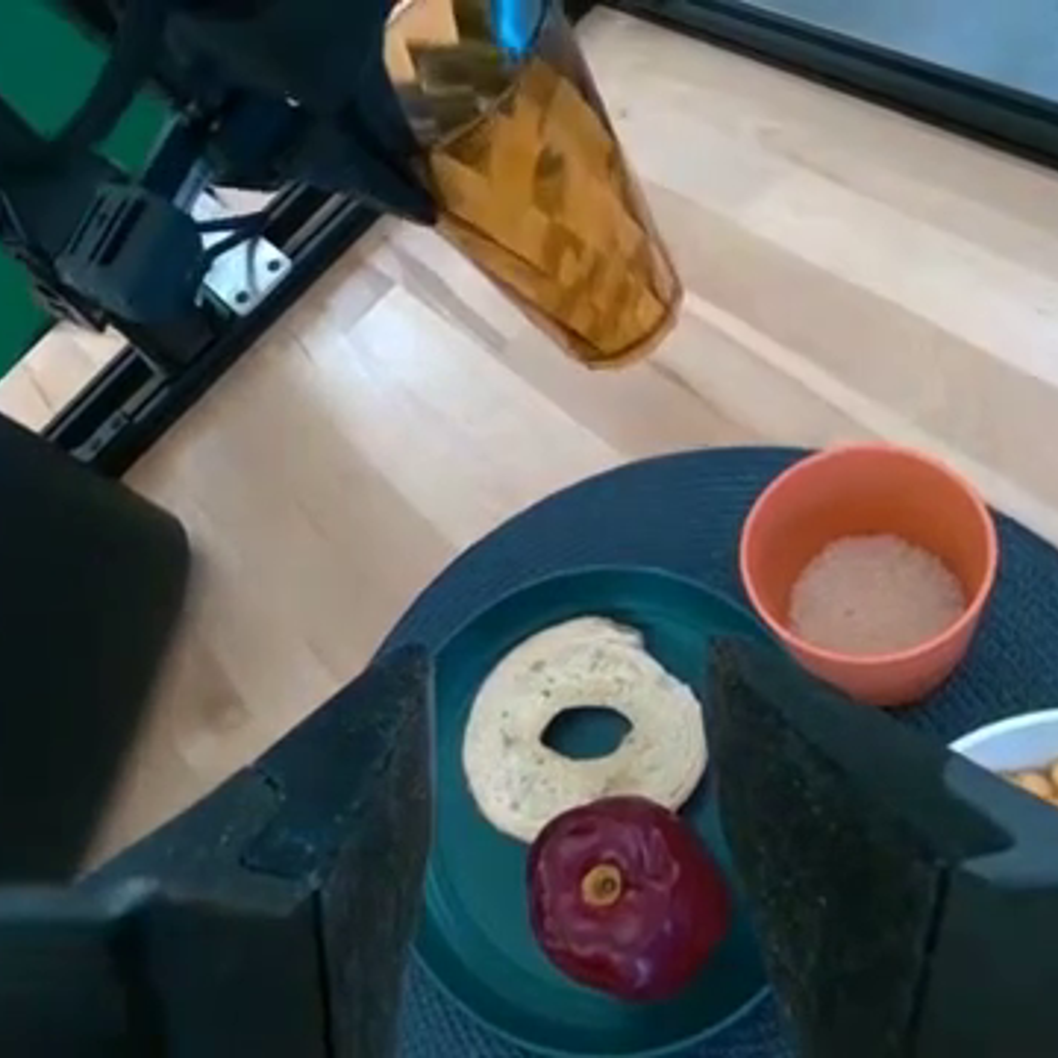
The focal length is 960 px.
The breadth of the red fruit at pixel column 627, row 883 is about 6.8 cm.
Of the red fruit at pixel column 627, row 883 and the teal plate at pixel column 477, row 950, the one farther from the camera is the teal plate.
